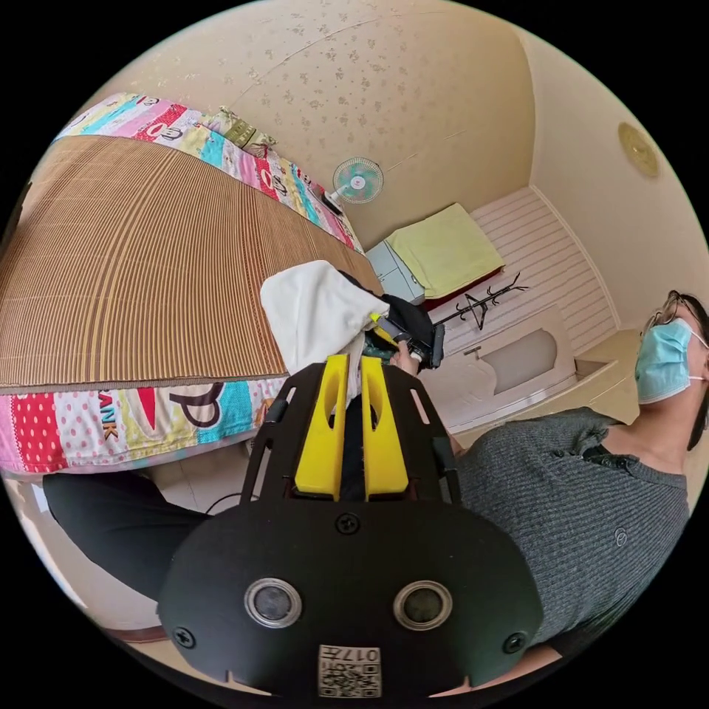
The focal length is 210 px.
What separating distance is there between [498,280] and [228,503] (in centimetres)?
325.5

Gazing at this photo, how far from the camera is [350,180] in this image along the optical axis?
1.272 metres

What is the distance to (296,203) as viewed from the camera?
968 millimetres

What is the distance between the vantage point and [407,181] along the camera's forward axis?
1.661 m

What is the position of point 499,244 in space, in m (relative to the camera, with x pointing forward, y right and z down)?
(2.113, 1.876, -1.560)

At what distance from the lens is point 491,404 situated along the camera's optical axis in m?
2.270

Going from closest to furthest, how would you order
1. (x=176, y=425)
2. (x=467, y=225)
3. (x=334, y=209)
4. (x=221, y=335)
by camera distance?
(x=176, y=425) < (x=221, y=335) < (x=334, y=209) < (x=467, y=225)

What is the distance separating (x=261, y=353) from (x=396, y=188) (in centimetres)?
232.1

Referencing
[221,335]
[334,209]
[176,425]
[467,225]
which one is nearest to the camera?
[176,425]

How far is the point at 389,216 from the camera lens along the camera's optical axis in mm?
2118

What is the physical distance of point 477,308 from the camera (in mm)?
2258

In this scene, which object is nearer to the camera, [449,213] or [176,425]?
[176,425]

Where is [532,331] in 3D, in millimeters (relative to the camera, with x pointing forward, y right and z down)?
(1991, 2120, -381)

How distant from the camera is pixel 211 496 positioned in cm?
68.5

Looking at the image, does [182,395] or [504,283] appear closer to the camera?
[182,395]

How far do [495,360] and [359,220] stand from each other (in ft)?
7.626

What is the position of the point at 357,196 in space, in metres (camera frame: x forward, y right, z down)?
(1.395, -0.011, -1.376)

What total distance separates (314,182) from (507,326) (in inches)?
102.10

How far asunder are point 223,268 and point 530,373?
9.671 feet

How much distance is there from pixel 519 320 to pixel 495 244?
106.4 centimetres

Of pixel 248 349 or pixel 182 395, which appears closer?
pixel 182 395

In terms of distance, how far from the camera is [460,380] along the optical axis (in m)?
2.442

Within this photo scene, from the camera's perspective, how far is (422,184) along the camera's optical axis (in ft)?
5.639
